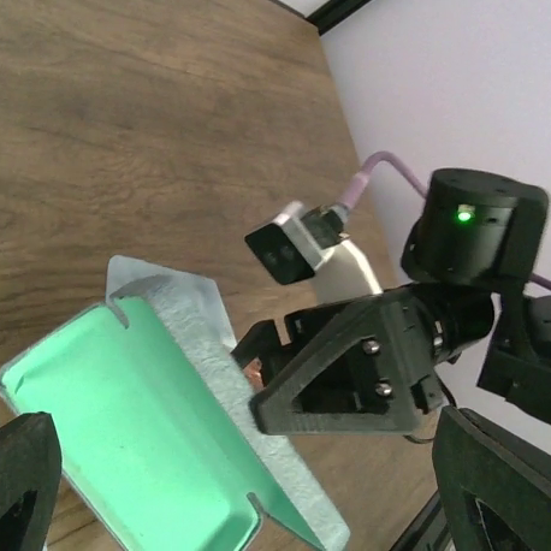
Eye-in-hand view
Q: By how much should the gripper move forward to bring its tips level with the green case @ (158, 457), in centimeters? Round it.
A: 12 cm.
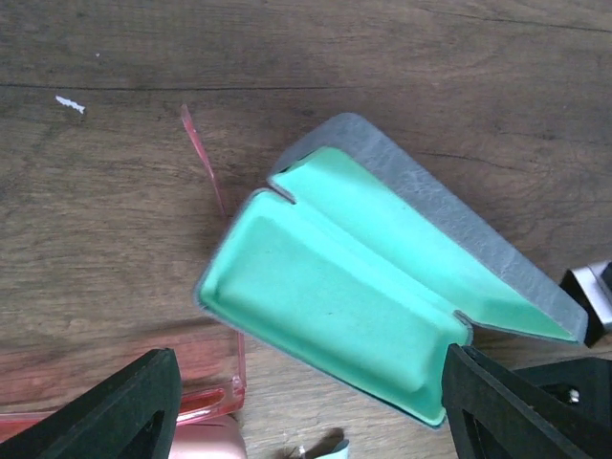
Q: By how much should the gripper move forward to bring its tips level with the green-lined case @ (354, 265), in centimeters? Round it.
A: 11 cm.
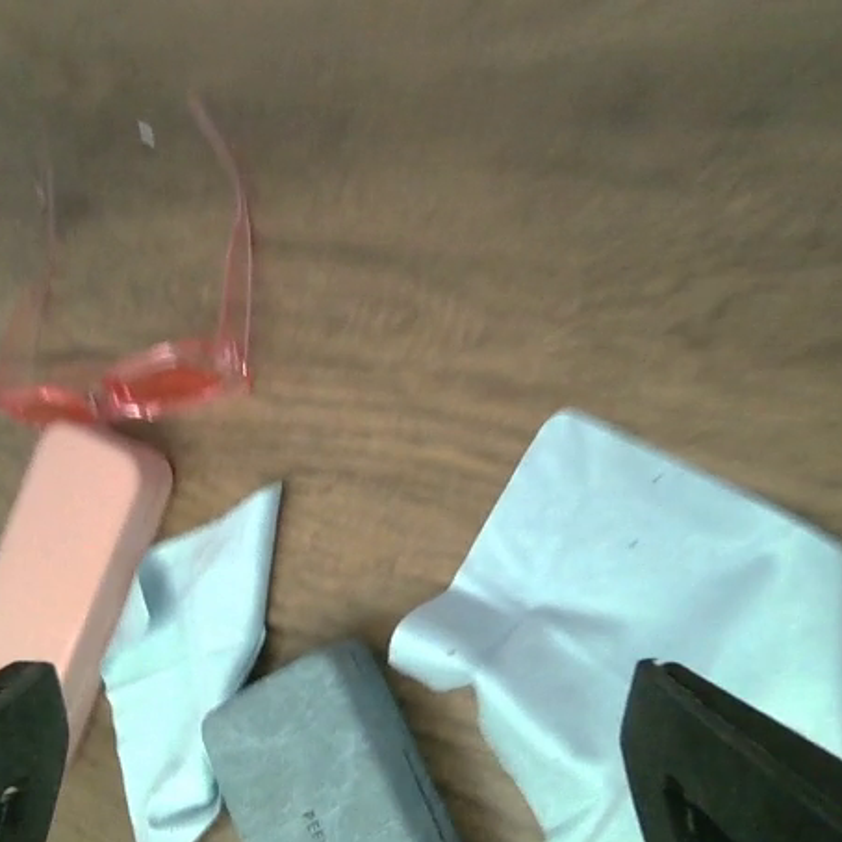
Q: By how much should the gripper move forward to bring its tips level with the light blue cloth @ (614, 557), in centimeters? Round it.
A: 14 cm.
